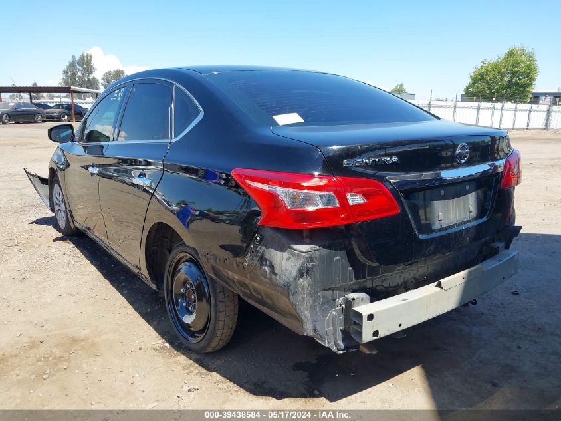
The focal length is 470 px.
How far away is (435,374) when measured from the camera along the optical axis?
2.86m

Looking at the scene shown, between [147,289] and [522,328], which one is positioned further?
[147,289]

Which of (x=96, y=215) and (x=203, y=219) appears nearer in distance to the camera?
(x=203, y=219)

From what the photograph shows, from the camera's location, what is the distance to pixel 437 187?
2.41m

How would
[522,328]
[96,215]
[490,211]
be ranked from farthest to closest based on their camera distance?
1. [96,215]
2. [522,328]
3. [490,211]

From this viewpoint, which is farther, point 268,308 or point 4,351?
point 4,351

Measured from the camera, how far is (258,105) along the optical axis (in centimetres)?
273

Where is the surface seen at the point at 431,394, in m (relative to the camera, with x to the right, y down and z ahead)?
(0.85, 1.03, 2.66)

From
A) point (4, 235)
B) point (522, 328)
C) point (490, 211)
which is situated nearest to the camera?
point (490, 211)

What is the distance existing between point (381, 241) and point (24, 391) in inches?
86.0

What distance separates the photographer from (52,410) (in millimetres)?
2552

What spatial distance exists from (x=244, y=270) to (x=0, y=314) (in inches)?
94.9

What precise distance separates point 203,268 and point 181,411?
78 centimetres

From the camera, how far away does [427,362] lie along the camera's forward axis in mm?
2986

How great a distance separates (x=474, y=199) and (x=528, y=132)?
3790 centimetres

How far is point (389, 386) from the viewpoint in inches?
108

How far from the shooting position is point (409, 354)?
10.1 feet

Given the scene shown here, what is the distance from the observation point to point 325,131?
245 centimetres

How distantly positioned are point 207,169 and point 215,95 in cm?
52

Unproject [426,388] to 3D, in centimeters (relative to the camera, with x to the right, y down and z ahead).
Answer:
(84, 102, 271)

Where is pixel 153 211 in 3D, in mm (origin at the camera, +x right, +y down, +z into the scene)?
(-816, 4, 3030)

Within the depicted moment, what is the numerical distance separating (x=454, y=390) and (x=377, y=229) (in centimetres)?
119

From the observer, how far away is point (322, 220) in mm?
2090
